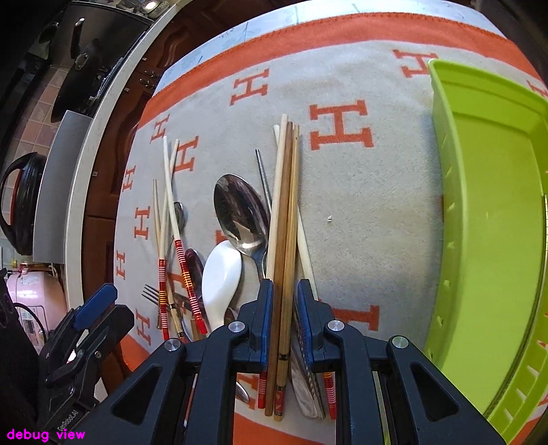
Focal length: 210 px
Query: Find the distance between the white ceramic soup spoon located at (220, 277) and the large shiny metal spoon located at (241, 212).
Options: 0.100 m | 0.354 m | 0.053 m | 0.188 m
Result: 0.053 m
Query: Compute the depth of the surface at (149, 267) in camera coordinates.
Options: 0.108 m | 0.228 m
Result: 0.228 m
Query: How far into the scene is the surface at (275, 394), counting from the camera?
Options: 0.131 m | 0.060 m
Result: 0.131 m
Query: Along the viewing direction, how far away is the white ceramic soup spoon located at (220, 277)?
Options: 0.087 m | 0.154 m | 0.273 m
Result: 0.154 m
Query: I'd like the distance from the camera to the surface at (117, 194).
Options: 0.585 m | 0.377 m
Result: 0.377 m
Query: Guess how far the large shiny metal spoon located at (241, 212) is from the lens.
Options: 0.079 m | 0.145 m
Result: 0.145 m
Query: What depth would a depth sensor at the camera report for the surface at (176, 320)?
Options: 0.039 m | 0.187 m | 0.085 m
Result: 0.187 m
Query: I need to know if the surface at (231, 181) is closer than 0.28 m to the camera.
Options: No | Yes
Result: Yes
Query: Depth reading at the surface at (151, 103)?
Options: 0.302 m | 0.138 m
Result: 0.302 m
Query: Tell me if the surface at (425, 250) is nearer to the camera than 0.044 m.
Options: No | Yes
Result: No
